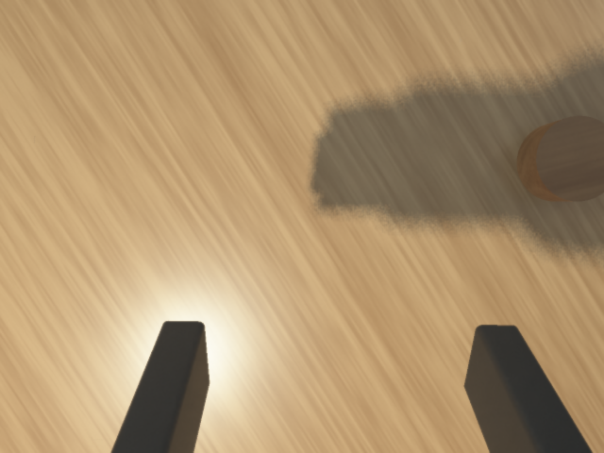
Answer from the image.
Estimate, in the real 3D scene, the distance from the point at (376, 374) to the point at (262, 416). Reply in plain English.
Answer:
The distance separating the point at (376, 374) and the point at (262, 416) is roughly 6.1 cm.
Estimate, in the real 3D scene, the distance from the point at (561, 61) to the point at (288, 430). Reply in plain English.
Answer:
The distance separating the point at (561, 61) and the point at (288, 430) is roughly 22.9 cm.
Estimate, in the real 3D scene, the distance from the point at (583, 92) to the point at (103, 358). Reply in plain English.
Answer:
The distance separating the point at (583, 92) and the point at (103, 358) is roughly 27.4 cm.
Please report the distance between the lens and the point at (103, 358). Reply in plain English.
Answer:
Along the camera's viewing axis, the point at (103, 358) is 25.8 cm out.
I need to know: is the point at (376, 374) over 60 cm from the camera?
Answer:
no
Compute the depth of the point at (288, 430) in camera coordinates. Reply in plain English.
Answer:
The point at (288, 430) lies at roughly 26.0 cm from the camera.
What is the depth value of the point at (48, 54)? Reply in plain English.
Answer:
The point at (48, 54) has a depth from the camera of 25.0 cm.
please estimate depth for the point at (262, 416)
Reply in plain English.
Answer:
The distance from the camera to the point at (262, 416) comes out to 25.9 cm.
